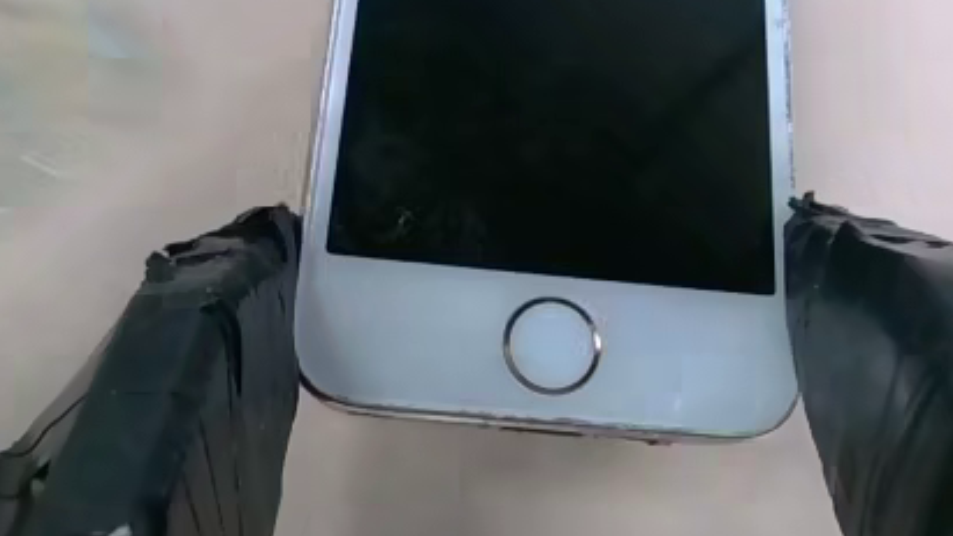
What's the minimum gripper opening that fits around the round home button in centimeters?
Something like 1.0 cm.
